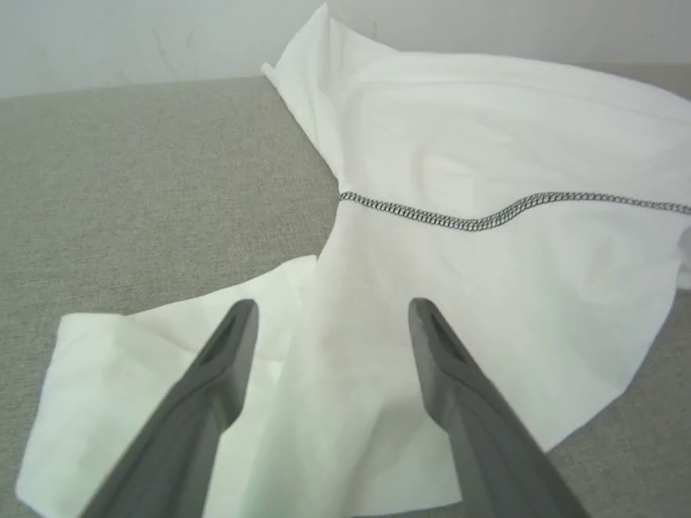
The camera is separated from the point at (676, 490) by 14.4 cm.
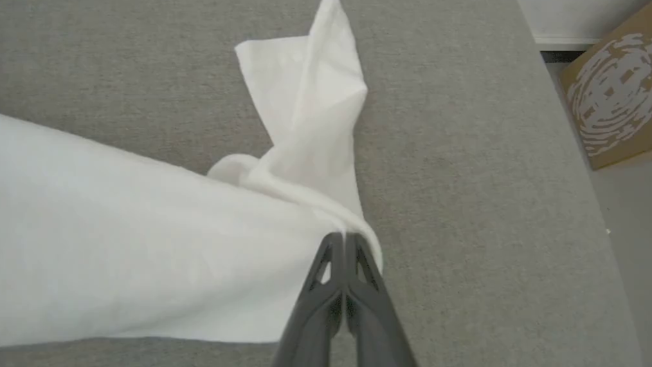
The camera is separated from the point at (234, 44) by 21.1 cm.
